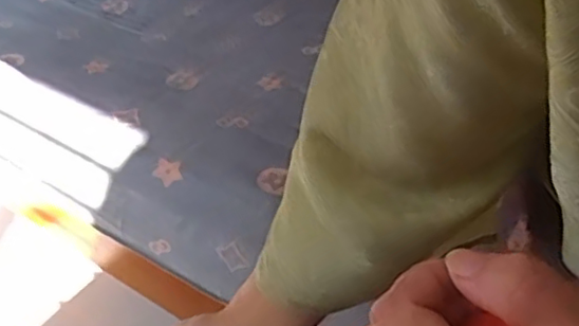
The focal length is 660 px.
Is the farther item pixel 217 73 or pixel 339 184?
pixel 217 73

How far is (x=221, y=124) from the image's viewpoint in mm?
1077

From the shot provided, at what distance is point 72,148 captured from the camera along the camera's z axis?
107.8 centimetres

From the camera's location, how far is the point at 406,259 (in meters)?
0.39

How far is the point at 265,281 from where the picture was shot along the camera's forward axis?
0.44 m

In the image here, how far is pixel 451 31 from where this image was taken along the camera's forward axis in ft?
0.83

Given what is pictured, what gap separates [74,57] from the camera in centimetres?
122.7

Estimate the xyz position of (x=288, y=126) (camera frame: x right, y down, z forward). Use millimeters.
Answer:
(-1, -59, 1061)

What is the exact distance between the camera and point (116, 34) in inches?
51.61

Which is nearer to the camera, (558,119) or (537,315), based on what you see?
(537,315)

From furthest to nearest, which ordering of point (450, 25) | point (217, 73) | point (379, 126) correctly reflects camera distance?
1. point (217, 73)
2. point (379, 126)
3. point (450, 25)

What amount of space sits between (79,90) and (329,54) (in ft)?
2.91

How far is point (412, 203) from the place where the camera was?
1.213ft

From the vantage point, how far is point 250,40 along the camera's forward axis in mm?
1317

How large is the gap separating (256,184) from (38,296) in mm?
662

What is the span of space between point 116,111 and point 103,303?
0.47m

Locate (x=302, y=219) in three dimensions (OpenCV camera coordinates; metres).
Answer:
(0.008, 0.034, 0.409)

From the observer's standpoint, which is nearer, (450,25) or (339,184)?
(450,25)

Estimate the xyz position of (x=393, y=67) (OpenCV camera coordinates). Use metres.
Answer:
(0.046, -0.043, 0.297)

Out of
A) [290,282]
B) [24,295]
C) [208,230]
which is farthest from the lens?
[24,295]

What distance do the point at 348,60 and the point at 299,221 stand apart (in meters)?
0.12

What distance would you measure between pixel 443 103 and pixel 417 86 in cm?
1.3

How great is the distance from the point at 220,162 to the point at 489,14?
0.78 metres
